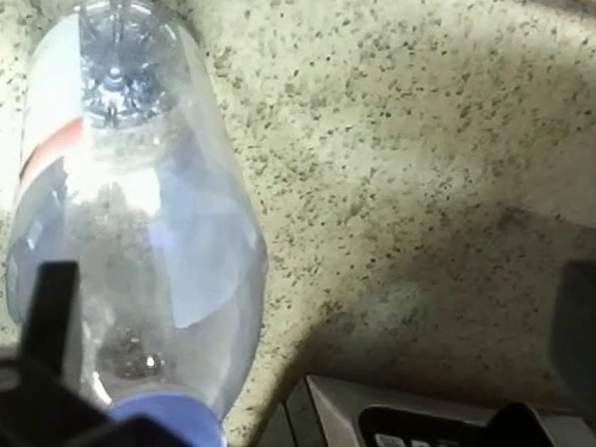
What's the range from the camera to point (191, 180)?
Options: 465 mm | 257 mm
-> 257 mm
point (49, 382) or point (138, 320) nearer to camera
Options: point (138, 320) | point (49, 382)
-> point (49, 382)
From where this photo was taken, how far away is point (595, 14)?
Options: 463 mm | 237 mm | 121 mm | 62 mm
-> 463 mm
What's the depth to point (417, 56)?
Options: 940 mm | 1982 mm | 4179 mm | 446 mm
-> 446 mm
